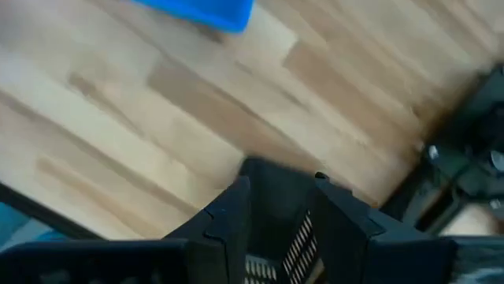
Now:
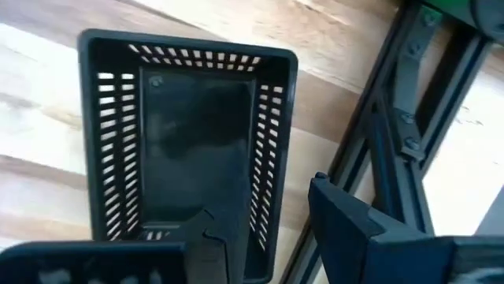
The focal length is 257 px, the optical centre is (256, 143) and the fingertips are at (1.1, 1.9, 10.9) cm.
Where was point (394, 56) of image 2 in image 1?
[408, 195]
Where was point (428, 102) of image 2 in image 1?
[424, 220]
